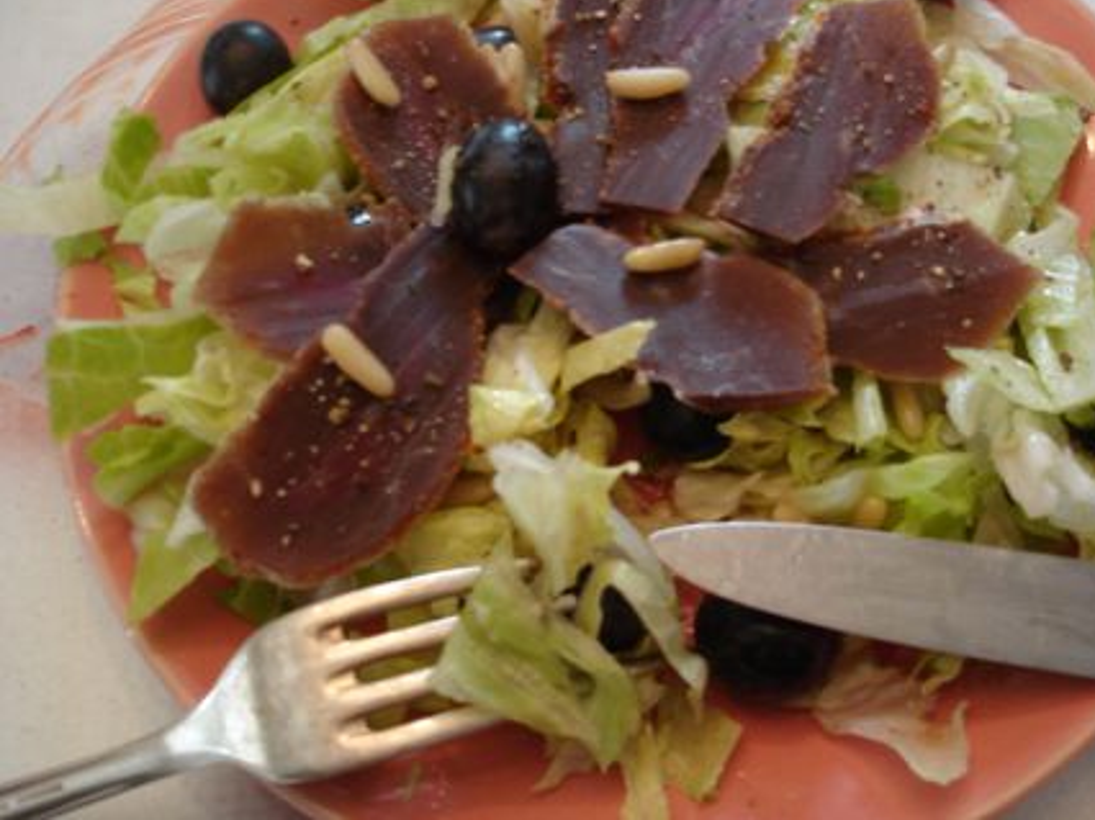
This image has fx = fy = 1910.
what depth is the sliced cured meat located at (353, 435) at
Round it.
Around 33 cm.
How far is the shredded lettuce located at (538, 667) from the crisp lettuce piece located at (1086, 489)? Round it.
Around 10 cm.
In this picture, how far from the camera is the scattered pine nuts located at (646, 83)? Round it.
Around 36 cm.
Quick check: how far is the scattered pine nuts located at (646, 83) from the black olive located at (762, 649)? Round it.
Around 11 cm.
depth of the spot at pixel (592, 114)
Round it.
Around 37 cm.
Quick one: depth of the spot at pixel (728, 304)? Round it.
Around 35 cm.
